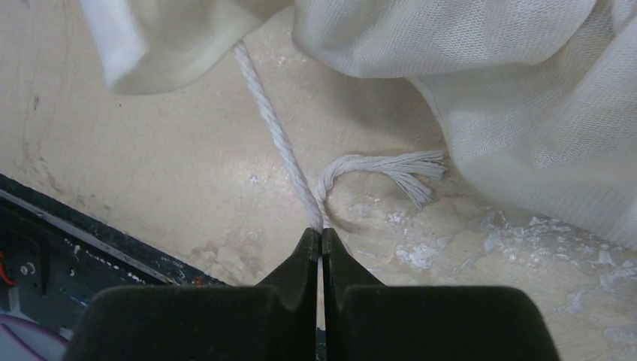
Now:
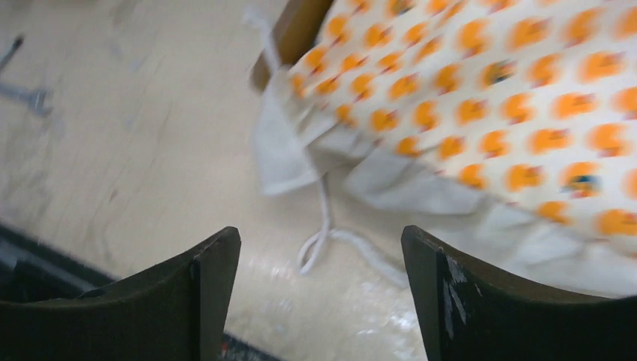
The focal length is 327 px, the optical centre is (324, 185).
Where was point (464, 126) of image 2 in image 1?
out of view
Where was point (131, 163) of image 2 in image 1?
[43, 56]
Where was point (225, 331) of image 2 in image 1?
[191, 266]
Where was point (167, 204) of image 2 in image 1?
[97, 110]
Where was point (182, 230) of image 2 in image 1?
[121, 143]
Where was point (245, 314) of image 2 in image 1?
[209, 247]
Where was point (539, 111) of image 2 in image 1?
out of view
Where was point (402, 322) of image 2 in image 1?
[412, 259]
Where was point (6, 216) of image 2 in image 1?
out of view
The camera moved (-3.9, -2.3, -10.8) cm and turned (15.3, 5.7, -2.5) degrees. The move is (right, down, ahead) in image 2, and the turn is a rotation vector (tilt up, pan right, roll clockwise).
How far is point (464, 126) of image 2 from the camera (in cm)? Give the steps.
Match in image 1: out of view, so can't triangulate
Depth ≈ 17.0 cm
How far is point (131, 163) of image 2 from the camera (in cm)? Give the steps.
Match in image 1: (43, 56)
Lens distortion: small
Without the rotation = (43, 56) rotated by (-15.3, -5.7, 2.5) degrees = (10, 129)
Disparity in x = 10 − 131 = -121 px
Pixels from centre = 10 − 324 = -314 px
Depth = (focal length × move right − pixels from centre × move ahead) ÷ disparity = (327 × (-3.9) − (-314) × (-10.8)) ÷ (-121) = (-1275.3 − 3391.2) ÷ (-121) = -4666.5 ÷ (-121) = 38.6 cm
